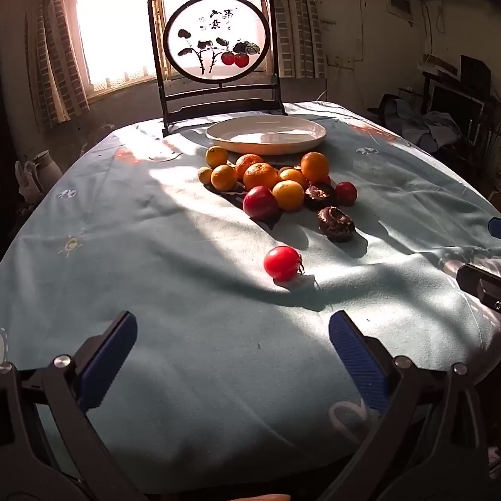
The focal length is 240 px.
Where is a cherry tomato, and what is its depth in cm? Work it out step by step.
Pixel: (282, 261)
Edge pixels: (271, 249), (294, 276)
Apparent size = √((294 - 271)² + (276 - 249)²) = 35 px
Real size ≈ 3.0 cm
Distance from the camera = focal length × real size / apparent size = 240 × 3.0 / 35 = 20.6 cm
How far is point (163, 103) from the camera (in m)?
0.57
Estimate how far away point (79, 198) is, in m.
0.36
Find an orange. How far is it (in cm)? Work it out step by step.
Pixel: (261, 174)
Edge pixels: (243, 176), (278, 176)
Apparent size = 278 - 243 = 35 px
Real size ≈ 4.6 cm
Distance from the camera = focal length × real size / apparent size = 240 × 4.6 / 35 = 31.5 cm
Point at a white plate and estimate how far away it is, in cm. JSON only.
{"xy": [261, 134], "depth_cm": 50.1}
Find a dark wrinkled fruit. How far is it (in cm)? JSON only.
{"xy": [338, 227], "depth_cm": 22.4}
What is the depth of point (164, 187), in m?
0.35
